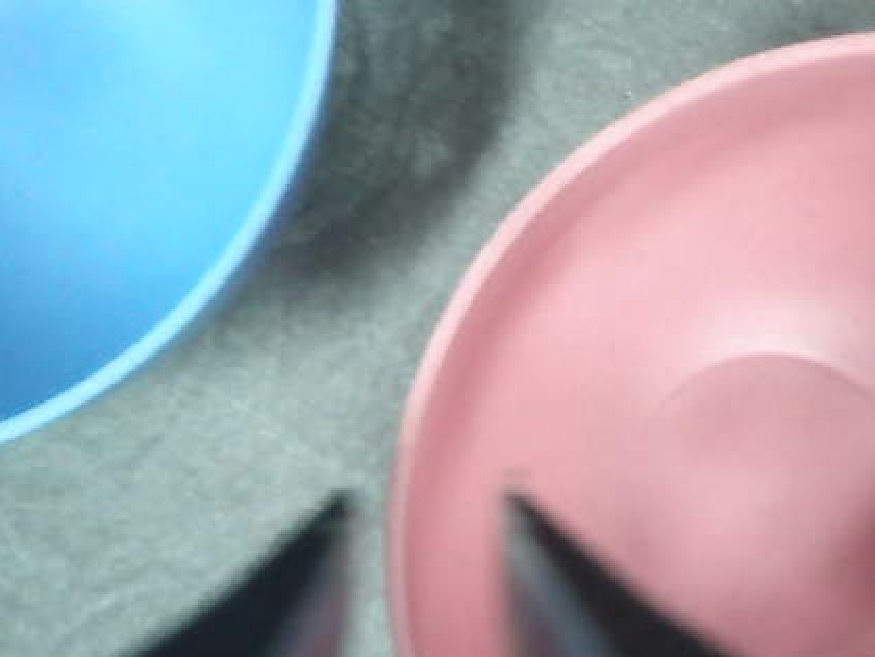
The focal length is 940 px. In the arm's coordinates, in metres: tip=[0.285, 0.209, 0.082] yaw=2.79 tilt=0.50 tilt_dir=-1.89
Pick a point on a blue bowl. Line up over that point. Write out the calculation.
Blue bowl: at (42, 51)
Where the gripper would land: (430, 509)
Gap right in the image ~ -0.084 m
Gap up in the image ~ 0.093 m
Image right, in the arm's axes = (cos(yaw), sin(yaw)) = (cos(2.79), sin(2.79)) = (-0.939, 0.344)
Image up, in the arm's axes = (-sin(yaw), cos(yaw)) = (-0.344, -0.939)
Move = gap right * image right + gap up * image up = -0.084 * (-0.939, 0.344) + 0.093 * (-0.344, -0.939) = (0.047, -0.116) m
Target = tip + move = (0.285, 0.209) + (0.047, -0.116) = (0.332, 0.093) m
Length of the move = sqrt(0.047**2 + (-0.116)**2) = 0.125 m
Lined up before moving (within 0.02 m)? 0.125 >= 0.02, so no
